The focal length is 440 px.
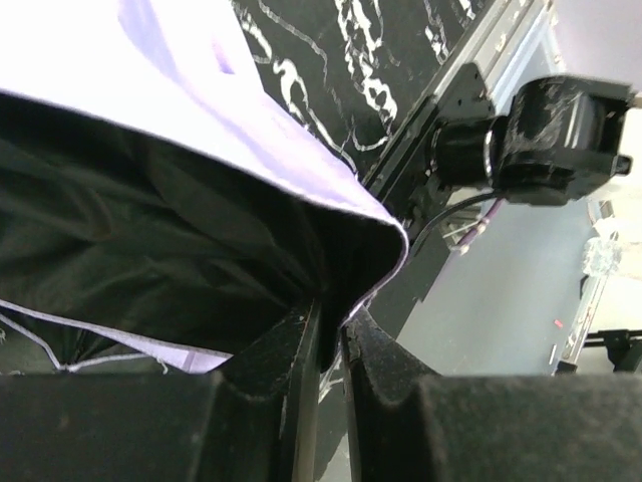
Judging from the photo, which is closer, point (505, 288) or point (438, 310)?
point (438, 310)

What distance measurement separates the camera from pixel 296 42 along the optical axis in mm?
292

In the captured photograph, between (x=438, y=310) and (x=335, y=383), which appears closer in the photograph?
(x=335, y=383)

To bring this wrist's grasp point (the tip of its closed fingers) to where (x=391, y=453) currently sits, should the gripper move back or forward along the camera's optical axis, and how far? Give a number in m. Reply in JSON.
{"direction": "back", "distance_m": 0.096}

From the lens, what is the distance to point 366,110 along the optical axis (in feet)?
1.11

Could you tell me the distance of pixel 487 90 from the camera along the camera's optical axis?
441mm

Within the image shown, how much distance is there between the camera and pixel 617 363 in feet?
5.73

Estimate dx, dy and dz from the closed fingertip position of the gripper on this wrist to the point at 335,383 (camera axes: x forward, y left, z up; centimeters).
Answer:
(19.1, -0.9, -9.3)

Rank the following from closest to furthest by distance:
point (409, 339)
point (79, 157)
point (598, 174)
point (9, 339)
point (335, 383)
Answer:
point (79, 157), point (9, 339), point (598, 174), point (335, 383), point (409, 339)

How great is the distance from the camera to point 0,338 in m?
0.20

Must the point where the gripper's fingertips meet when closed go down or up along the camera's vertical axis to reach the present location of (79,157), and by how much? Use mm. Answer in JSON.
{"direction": "up", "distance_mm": 53}

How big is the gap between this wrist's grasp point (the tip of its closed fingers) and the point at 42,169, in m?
0.13

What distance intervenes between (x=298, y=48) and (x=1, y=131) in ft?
0.61

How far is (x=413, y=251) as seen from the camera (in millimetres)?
386

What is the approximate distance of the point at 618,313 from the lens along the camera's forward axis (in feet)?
6.65

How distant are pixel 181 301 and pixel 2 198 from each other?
0.08 metres

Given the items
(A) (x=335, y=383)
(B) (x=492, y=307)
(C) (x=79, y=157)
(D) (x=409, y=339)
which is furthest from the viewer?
(B) (x=492, y=307)

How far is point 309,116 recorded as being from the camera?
0.30 meters

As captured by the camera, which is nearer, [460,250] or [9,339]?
[9,339]

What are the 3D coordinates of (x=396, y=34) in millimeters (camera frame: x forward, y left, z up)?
(353, -62, 169)

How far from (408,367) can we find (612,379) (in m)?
0.05

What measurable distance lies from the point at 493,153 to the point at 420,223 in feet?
0.28

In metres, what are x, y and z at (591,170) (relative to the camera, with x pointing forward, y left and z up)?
(0.277, -0.178, 0.047)

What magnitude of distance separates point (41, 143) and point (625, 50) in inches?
24.20

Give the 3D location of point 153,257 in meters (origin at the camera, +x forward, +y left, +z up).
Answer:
(0.203, 0.077, -0.008)

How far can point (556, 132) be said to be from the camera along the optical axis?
0.29 m

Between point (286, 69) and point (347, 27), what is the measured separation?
6.8 cm
